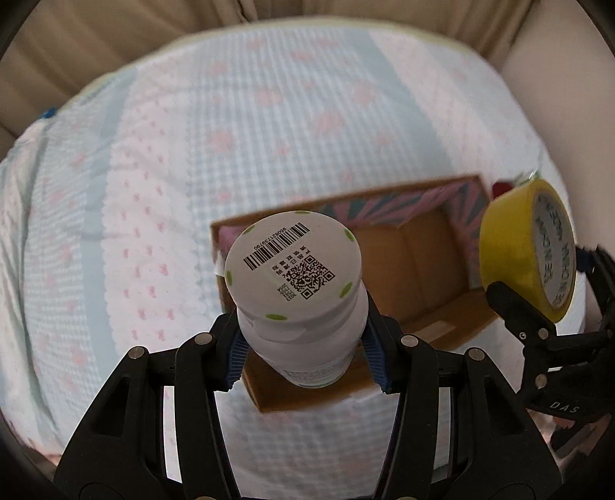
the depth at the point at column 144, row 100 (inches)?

about 13.4 inches

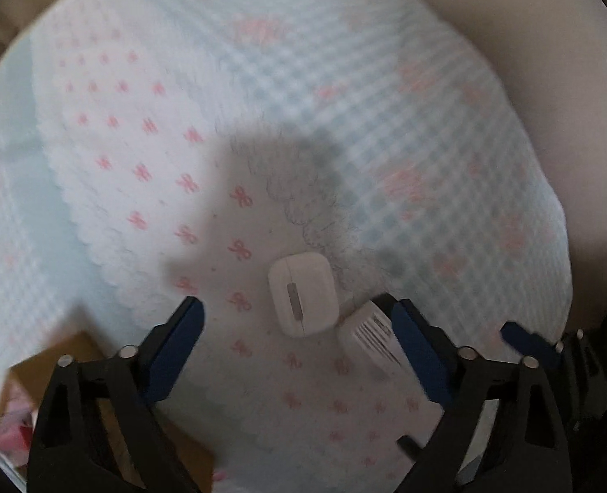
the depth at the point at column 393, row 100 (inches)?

about 6.4 inches

